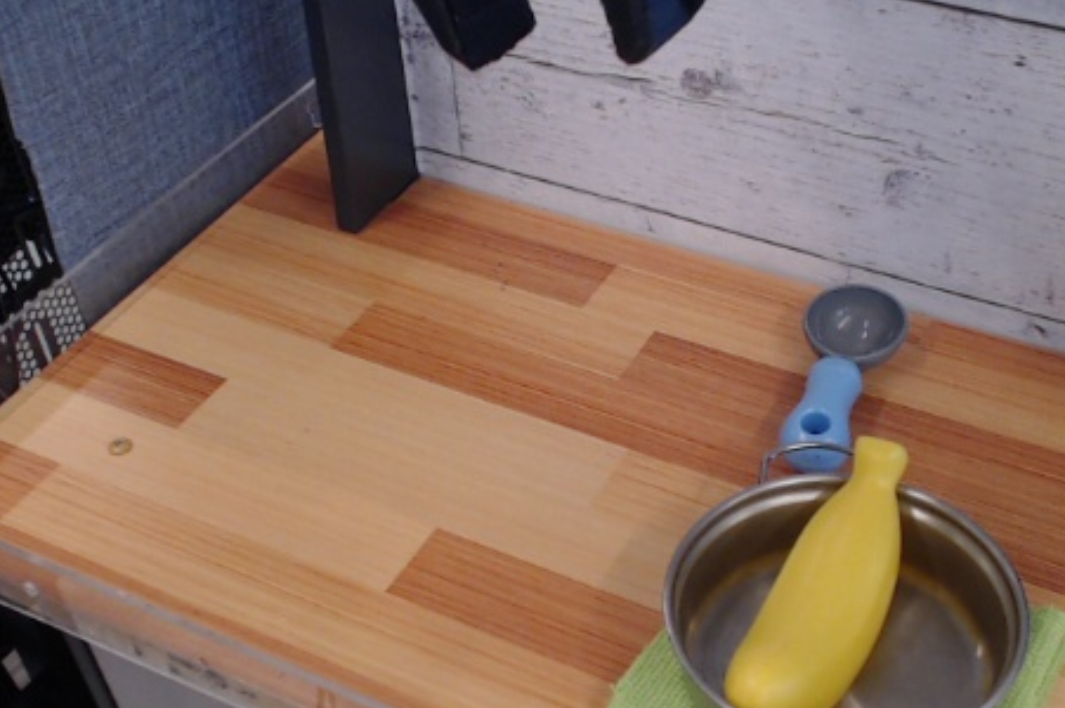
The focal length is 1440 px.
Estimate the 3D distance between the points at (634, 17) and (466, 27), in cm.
5.8
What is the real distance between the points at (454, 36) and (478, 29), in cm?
0.7
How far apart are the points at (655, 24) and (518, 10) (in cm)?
6.4
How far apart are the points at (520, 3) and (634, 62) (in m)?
0.058
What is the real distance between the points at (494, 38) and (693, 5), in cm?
5.8
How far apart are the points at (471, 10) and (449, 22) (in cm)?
0.7
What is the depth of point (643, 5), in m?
0.317
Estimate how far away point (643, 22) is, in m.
0.320
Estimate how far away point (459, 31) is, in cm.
35.8
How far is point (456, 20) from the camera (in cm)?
35.6
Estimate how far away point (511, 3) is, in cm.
36.9
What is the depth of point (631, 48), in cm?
32.7
